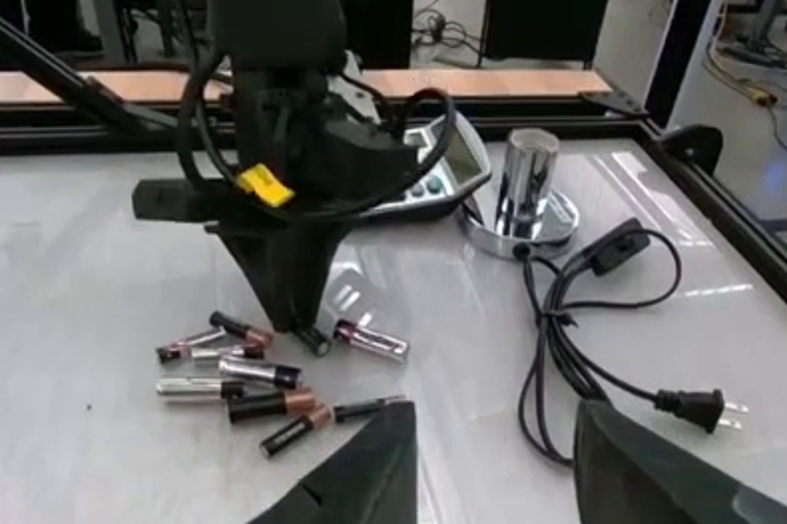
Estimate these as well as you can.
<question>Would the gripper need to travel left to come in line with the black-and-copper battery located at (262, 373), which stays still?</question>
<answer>yes</answer>
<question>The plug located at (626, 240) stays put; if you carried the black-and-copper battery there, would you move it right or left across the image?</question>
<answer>right</answer>
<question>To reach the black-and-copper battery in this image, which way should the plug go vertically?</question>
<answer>down</answer>
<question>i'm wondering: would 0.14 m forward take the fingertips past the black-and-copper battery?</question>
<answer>no</answer>
